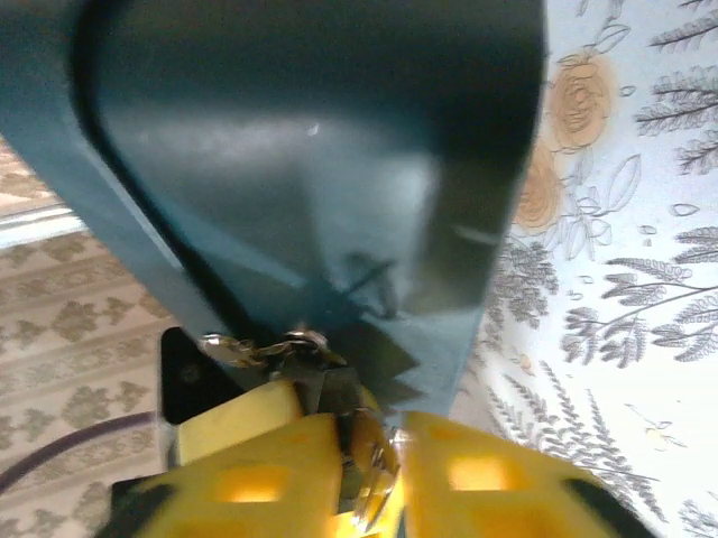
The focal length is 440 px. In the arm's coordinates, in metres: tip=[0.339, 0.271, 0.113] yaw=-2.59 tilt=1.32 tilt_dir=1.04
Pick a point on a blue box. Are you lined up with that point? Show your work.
Blue box: pixel (314, 168)
Where the gripper would land, going straight down: (367, 435)
Gap right in the image ≈ -0.017 m
Gap up in the image ≈ 0.058 m
Image right, in the arm's axes = (cos(yaw), sin(yaw)) = (cos(-2.59), sin(-2.59)) = (-0.852, -0.524)
Image up, in the arm's axes = (-sin(yaw), cos(yaw)) = (0.524, -0.852)
Move = gap right × image right + gap up × image up = -0.017 × (-0.852, -0.524) + 0.058 × (0.524, -0.852) = (0.045, -0.041) m
New position = tip + move = (0.339, 0.271) + (0.045, -0.041) = (0.384, 0.230) m
Distance to move = √(0.045² + (-0.041)²) = 0.061 m
Lined up (within 0.02 m)? 0.061 ≥ 0.02, so no
